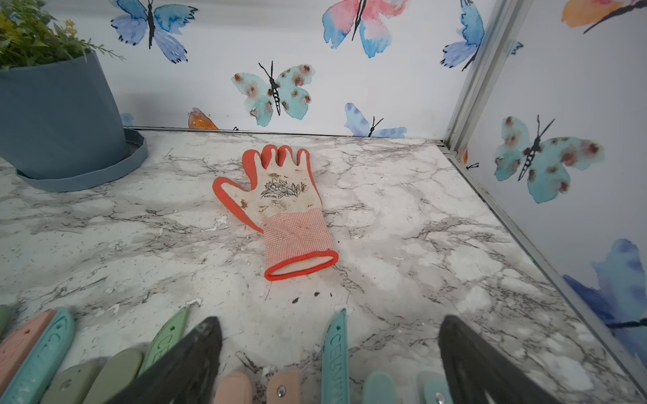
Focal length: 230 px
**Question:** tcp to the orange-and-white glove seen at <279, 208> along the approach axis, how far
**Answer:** About 16.5cm.

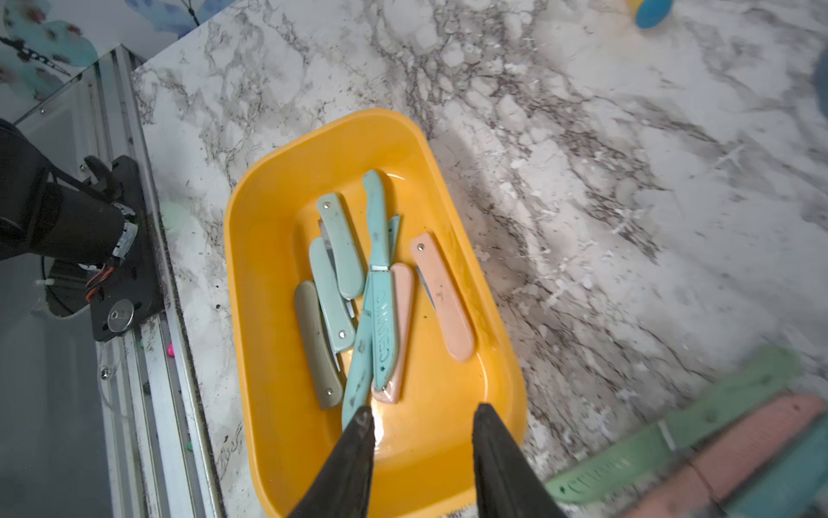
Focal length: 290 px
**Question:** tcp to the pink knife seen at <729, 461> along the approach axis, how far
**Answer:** About 4.4cm.

